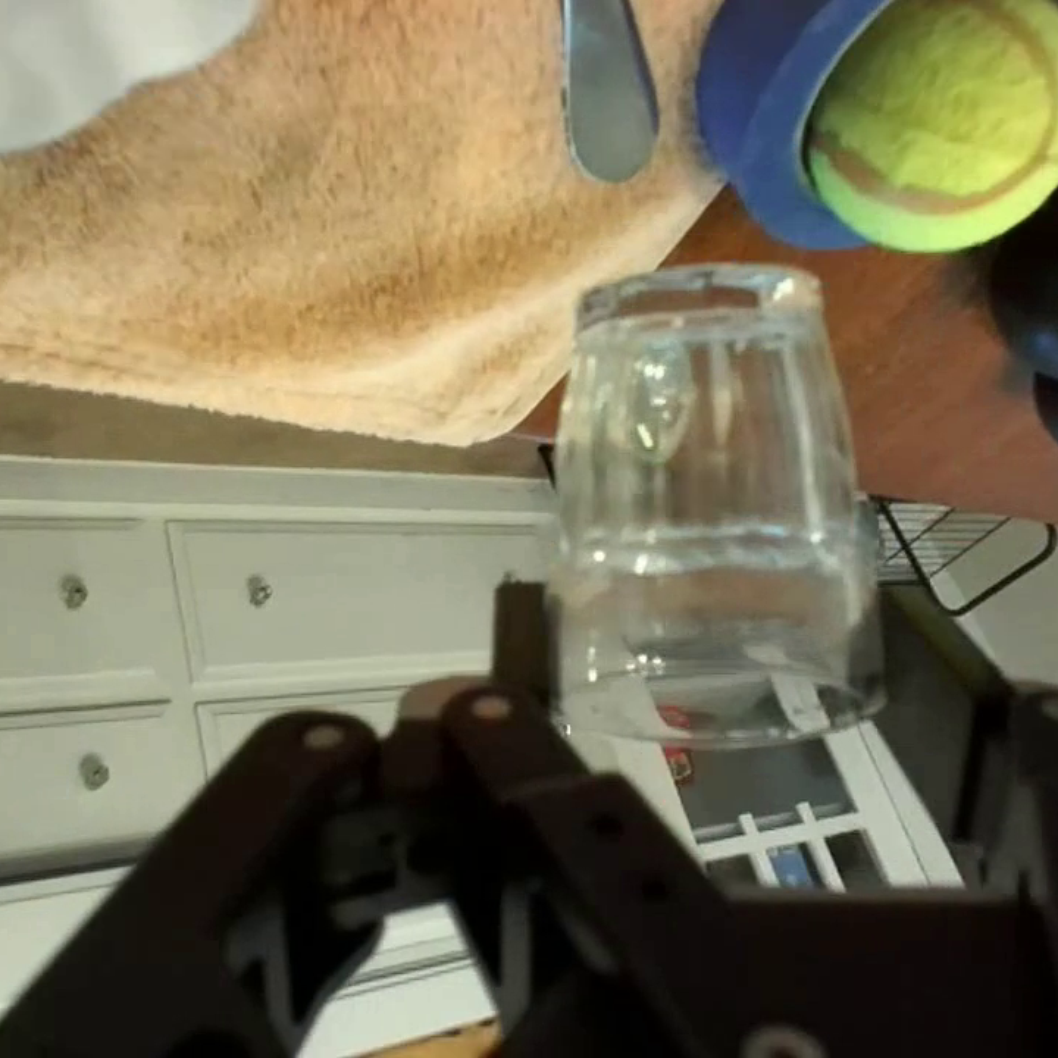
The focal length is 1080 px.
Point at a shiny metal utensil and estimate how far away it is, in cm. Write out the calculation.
Position in the image: (609, 93)
Opposite edges: (563, 91), (654, 91)
Apparent size = 654 - 563 = 91 px
True size ≈ 2.3 cm
Depth = focal length * true size / apparent size = 1080 * 2.3 / 91 = 27.3 cm
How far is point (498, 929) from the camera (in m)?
0.110
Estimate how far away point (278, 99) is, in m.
0.231
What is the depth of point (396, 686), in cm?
157.1
